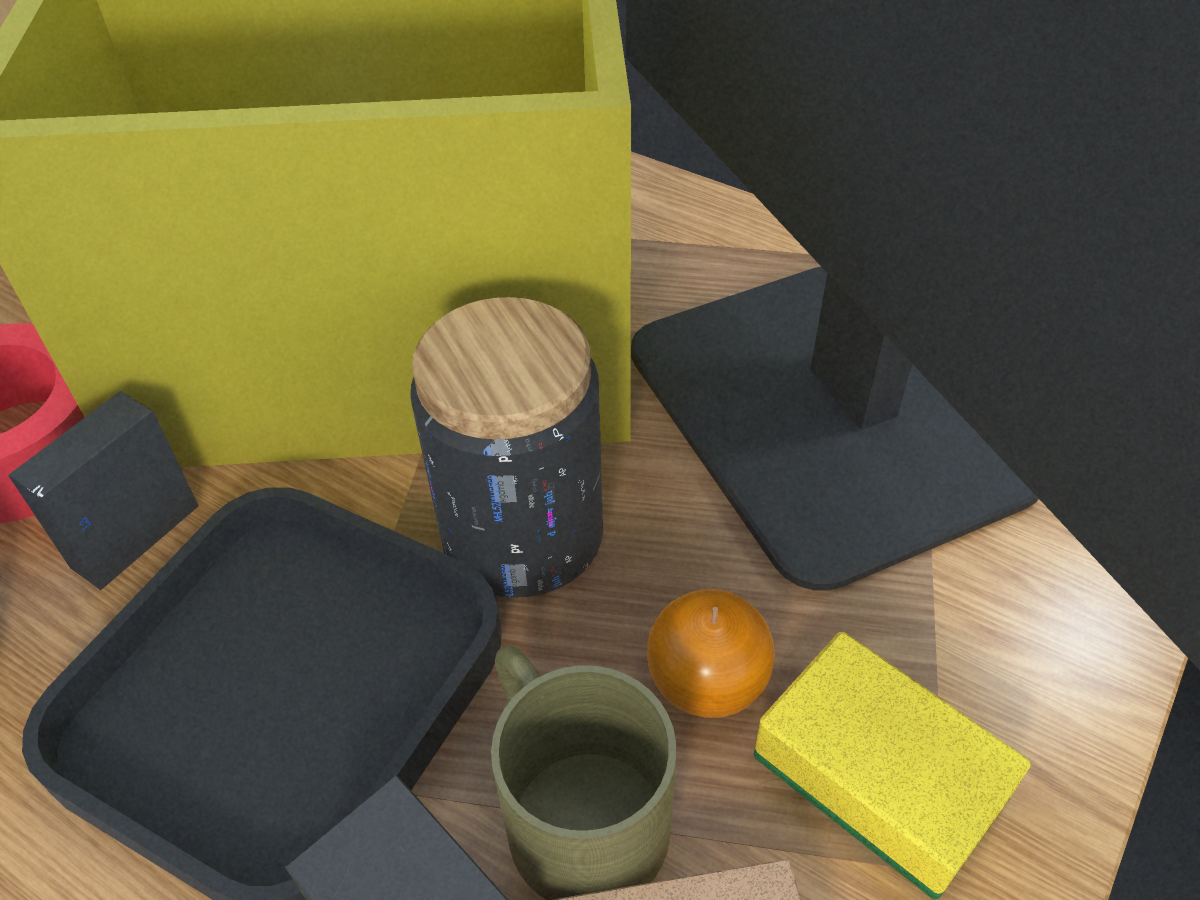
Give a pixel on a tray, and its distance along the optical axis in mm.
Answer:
(264,690), 535 mm

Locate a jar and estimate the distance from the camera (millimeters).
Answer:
[511, 442], 479 millimeters

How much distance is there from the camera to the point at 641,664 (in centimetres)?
54.3

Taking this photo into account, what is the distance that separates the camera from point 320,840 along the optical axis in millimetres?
422

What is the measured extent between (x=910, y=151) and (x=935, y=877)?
31.1cm

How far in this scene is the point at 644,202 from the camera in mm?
793

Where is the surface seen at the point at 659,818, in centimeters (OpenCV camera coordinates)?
(2.3, 14.5, 42.8)

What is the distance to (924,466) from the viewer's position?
2.005 ft

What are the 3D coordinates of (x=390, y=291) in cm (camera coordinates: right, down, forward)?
(-10.4, -7.9, 54.5)

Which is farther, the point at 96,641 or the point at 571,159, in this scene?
the point at 96,641

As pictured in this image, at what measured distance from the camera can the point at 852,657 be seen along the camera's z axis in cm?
50.3

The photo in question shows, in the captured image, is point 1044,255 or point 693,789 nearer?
point 1044,255

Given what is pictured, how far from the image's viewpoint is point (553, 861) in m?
0.428

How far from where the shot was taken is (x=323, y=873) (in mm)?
414

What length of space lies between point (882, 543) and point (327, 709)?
0.295m

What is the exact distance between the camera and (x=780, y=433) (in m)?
0.629

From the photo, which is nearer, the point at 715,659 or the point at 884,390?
the point at 715,659

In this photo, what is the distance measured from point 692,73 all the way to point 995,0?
0.269 metres

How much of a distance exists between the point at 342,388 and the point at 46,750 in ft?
0.741
